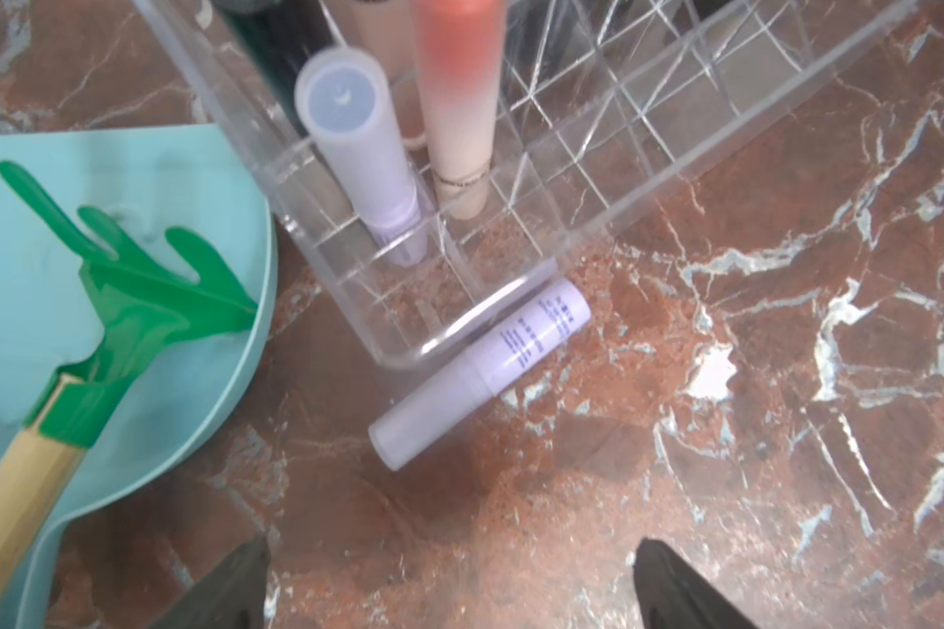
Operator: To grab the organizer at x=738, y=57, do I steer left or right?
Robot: Right
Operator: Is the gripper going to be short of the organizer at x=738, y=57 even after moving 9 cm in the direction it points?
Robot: Yes
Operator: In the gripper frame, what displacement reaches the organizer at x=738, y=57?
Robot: Right 10.9 cm, up 10.2 cm and forward 12.0 cm
